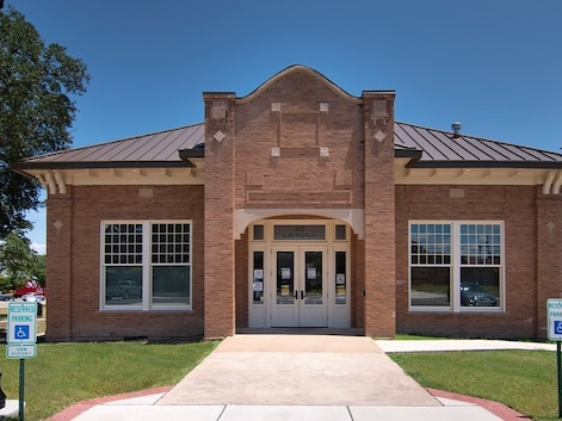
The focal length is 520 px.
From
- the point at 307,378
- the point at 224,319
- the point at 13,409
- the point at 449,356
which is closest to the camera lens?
the point at 13,409

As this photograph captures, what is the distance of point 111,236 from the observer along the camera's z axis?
614 inches

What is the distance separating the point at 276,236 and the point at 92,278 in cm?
548

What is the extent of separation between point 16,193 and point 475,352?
19811 millimetres

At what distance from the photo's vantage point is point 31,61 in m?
21.4

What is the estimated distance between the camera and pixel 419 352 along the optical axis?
11936mm

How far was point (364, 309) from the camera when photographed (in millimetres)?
14636

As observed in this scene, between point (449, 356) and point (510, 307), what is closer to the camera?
point (449, 356)

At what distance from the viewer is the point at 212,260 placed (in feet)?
45.4

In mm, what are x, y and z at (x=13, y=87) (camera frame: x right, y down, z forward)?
(-10059, -4633, 20075)

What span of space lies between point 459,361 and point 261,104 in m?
8.16

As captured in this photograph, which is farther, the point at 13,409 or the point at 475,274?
the point at 475,274

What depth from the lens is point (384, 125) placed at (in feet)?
45.6

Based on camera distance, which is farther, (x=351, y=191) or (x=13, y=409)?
(x=351, y=191)

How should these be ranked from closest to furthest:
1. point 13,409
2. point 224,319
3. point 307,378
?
point 13,409 → point 307,378 → point 224,319

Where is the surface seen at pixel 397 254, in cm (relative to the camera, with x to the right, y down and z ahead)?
(341, 129, 1517)

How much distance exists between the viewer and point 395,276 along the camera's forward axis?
14.7 m

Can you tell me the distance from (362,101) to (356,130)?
2.60 feet

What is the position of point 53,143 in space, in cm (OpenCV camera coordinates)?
(-995, -292, 2325)

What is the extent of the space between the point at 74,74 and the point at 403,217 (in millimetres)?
16423

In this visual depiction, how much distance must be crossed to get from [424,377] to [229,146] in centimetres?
772

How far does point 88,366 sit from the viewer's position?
10868 mm

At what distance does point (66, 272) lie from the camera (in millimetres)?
15295
